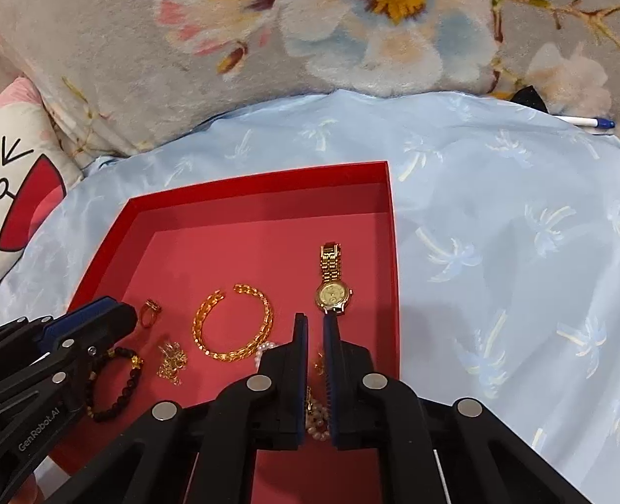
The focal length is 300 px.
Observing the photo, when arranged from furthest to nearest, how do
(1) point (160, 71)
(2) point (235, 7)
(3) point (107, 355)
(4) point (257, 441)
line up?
(1) point (160, 71) > (2) point (235, 7) > (3) point (107, 355) > (4) point (257, 441)

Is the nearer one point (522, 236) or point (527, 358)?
point (527, 358)

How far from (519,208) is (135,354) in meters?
0.314

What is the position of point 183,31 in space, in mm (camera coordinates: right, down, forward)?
(-149, -254, 262)

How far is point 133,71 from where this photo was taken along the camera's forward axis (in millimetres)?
312

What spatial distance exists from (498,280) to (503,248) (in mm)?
25

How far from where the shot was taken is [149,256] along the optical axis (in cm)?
27.0

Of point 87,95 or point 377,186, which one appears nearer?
point 377,186

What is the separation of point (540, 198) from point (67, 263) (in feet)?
1.709

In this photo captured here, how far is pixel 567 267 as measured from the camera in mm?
156

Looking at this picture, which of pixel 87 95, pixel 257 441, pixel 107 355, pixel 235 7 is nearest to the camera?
pixel 257 441

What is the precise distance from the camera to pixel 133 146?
1.458ft

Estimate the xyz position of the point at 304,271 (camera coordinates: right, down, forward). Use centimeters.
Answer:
(-0.4, 1.4, 21.7)

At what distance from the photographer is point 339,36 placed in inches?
10.14

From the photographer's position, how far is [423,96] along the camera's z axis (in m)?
0.288

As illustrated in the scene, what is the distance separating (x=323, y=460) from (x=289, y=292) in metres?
0.113

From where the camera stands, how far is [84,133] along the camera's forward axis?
1.387 feet

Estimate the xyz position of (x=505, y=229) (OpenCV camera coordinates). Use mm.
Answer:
(142, -16, 189)

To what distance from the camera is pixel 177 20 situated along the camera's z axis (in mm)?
248

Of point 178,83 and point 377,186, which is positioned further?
point 178,83

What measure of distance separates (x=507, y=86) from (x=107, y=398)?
1.635 ft

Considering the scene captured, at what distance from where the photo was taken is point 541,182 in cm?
18.7

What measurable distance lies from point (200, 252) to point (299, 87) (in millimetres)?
227
